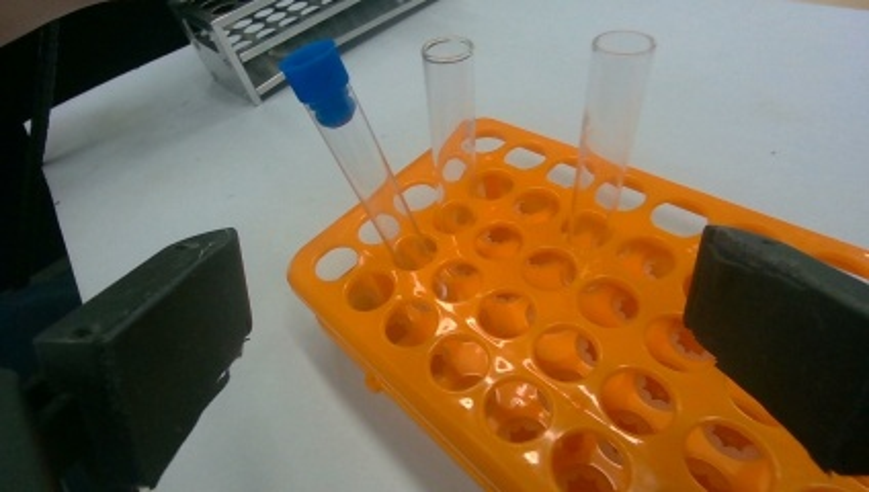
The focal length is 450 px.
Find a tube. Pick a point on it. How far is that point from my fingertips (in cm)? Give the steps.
Where the fingertips would meet: pixel (469, 271), depth ≈ 11.2 cm
Tube: pixel (312, 66), depth ≈ 11.3 cm
Forward = object depth - fingertip depth = 11.3 - 11.2 = 0.1 cm
Right of the fingertips ≈ -4.0 cm
Down from the fingertips ≈ -5.2 cm
Total distance = √(forward² + right² + down²) = √(0.1² + (-4.0)² + (-5.2)²) = 6.6 cm
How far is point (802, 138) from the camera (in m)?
0.233
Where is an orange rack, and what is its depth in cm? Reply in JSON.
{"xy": [523, 343], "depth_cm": 13.5}
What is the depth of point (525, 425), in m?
0.121
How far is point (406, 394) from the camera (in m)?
0.135
